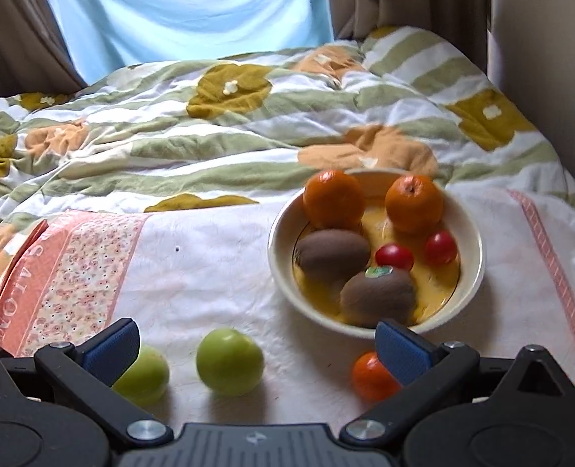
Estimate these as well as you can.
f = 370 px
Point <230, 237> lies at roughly 40 cm from the camera.
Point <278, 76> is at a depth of 93 cm.
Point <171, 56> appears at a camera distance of 143 cm.
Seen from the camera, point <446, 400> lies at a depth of 7 cm.
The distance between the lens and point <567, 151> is 85 cm.
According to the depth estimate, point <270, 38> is 140 cm from the camera.
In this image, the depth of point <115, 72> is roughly 124 cm.
